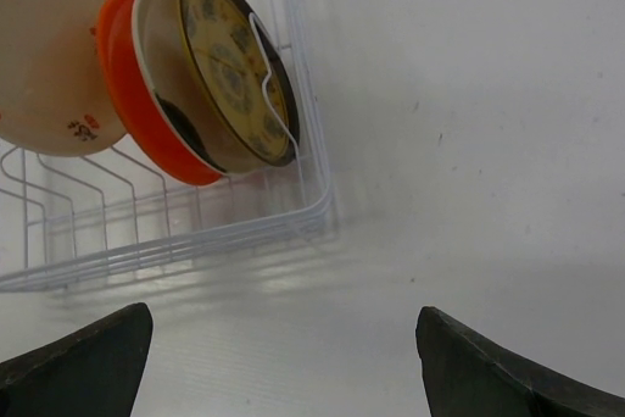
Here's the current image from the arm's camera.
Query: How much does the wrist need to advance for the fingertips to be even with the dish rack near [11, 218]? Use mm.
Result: The dish rack is 241 millimetres ahead.
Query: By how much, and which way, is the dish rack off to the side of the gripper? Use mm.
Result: Around 276 millimetres left.
